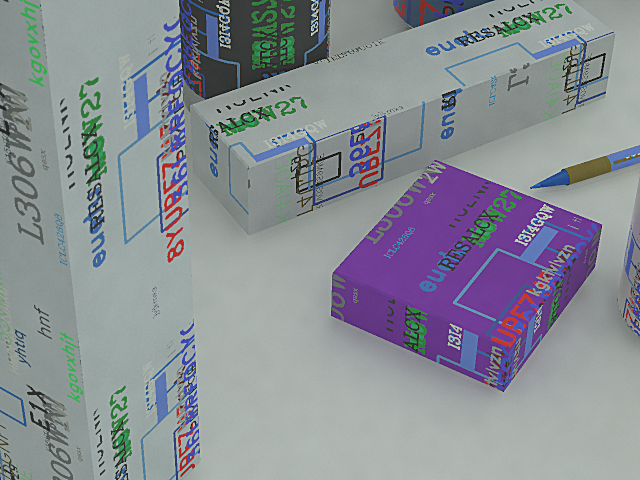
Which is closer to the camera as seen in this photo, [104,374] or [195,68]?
[104,374]

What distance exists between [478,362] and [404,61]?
0.162 meters

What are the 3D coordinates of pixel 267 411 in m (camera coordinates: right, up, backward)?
(-0.020, -0.065, -0.625)

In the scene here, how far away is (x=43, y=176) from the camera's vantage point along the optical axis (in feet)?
1.512

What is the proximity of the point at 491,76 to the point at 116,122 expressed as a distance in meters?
0.290

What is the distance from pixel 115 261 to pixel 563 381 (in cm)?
21.5

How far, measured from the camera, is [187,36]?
73.3cm

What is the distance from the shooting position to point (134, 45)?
1.514 feet

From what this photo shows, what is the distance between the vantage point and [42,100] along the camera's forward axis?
0.441 metres

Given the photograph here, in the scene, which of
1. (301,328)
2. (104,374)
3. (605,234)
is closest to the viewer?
(104,374)

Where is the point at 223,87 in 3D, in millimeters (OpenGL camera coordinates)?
(-43, 68, -735)

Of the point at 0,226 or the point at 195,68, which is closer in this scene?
the point at 0,226

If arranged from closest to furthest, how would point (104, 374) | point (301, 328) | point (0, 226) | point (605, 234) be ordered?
1. point (0, 226)
2. point (104, 374)
3. point (301, 328)
4. point (605, 234)

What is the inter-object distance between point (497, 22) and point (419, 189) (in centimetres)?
11.3

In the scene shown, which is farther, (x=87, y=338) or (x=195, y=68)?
(x=195, y=68)

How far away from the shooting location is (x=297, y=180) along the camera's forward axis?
0.694m

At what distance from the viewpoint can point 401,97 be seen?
0.711 metres

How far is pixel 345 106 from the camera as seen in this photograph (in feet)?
2.315

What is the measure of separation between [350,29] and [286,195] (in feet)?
0.492

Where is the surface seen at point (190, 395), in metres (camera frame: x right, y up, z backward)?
(-0.045, -0.054, -0.576)

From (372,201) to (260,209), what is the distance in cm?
5.4

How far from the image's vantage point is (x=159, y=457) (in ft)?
1.887

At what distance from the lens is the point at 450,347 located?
63.5 cm
